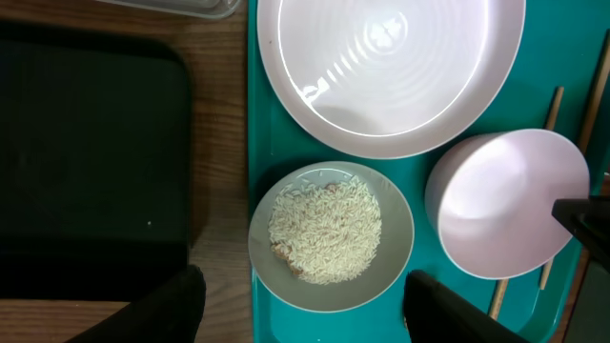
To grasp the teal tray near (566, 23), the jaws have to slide right.
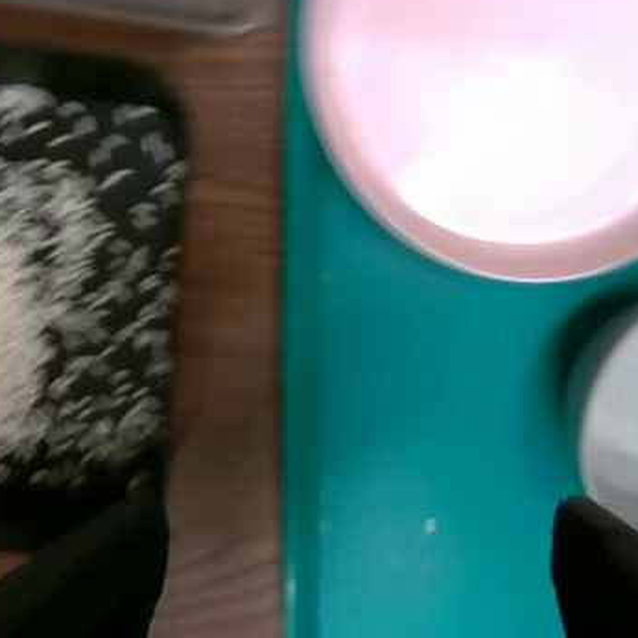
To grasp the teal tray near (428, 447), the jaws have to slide right.
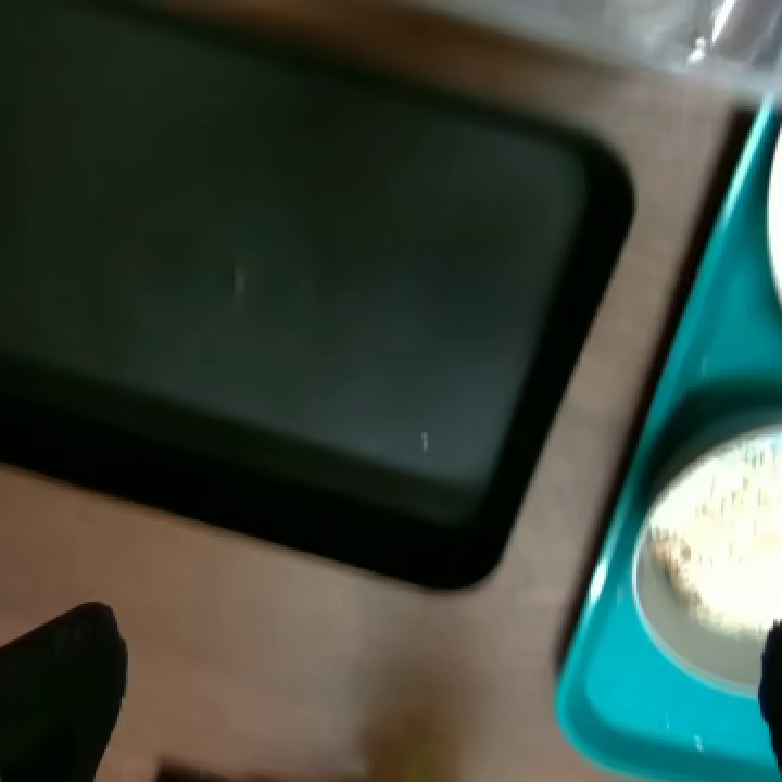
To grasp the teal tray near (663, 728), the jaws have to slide right.
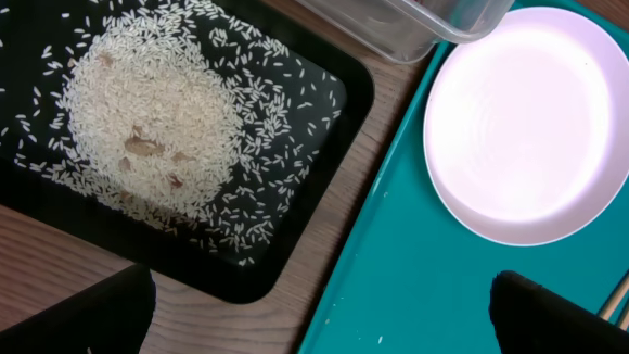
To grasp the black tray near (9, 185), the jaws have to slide left.
